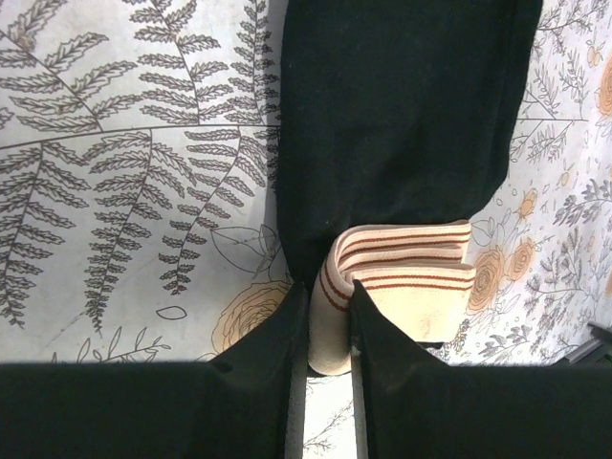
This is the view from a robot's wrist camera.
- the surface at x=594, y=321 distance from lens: 38.7 centimeters.
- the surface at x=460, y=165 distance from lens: 16.1 centimeters.
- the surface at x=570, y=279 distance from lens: 31.9 centimeters.
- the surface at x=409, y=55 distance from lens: 14.0 centimeters.
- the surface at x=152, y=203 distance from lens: 11.6 centimeters.
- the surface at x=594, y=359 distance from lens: 39.5 centimeters.
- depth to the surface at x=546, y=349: 32.8 centimeters.
